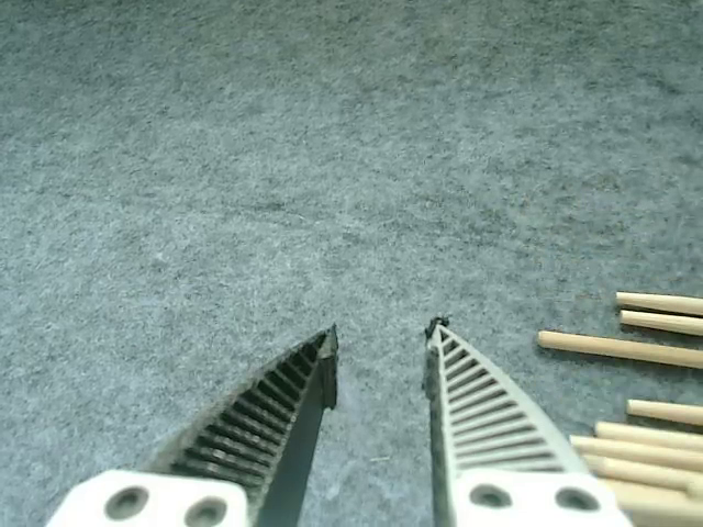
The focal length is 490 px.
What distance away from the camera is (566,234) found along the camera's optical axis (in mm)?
195

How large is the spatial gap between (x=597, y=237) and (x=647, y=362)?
50mm

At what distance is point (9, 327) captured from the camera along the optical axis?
0.732 ft

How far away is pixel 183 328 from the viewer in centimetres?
20.6

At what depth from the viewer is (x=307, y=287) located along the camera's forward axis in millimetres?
205

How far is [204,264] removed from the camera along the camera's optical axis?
22.1cm

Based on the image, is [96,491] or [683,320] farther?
[683,320]

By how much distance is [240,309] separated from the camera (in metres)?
0.206

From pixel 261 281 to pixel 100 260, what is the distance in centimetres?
8.3

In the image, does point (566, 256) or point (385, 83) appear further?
point (385, 83)

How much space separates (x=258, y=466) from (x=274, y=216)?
0.510 ft

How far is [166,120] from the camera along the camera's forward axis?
0.275 meters

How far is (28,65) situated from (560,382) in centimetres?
37.0

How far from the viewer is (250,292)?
209mm

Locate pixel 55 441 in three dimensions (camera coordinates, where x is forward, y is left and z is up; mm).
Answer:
(191, 114, -69)

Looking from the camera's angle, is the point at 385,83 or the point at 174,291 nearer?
the point at 174,291

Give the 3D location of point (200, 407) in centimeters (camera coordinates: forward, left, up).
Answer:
(18.7, 5.7, -5.5)

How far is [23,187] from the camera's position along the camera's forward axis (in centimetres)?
26.8

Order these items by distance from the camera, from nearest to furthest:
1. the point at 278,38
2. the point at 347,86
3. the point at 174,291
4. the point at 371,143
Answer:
the point at 174,291, the point at 371,143, the point at 347,86, the point at 278,38

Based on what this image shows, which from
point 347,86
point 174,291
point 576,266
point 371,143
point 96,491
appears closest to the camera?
point 96,491

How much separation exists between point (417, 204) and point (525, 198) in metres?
0.044

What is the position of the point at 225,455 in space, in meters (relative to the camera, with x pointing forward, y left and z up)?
(0.084, 0.021, -0.033)

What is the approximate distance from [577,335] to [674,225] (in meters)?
0.062
